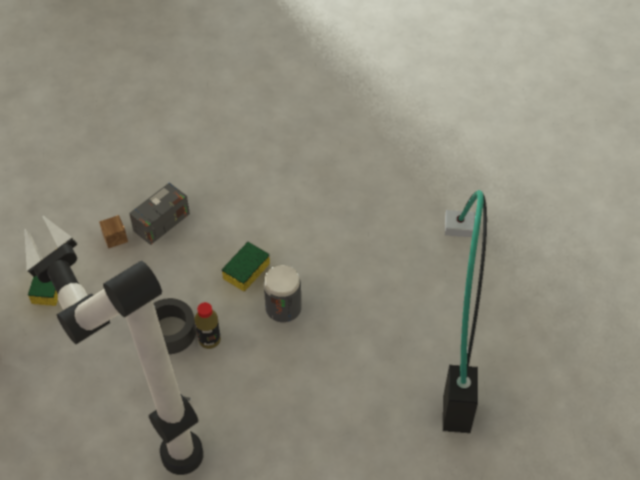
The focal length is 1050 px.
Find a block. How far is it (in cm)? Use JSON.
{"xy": [113, 231], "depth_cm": 233.5}
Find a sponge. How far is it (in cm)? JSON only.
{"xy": [246, 266], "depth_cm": 229.0}
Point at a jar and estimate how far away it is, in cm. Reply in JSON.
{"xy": [282, 293], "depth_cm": 215.8}
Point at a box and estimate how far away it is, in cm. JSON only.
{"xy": [159, 213], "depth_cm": 233.8}
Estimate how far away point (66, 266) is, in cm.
190.7
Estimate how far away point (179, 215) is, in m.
2.392
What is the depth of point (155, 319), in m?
1.700
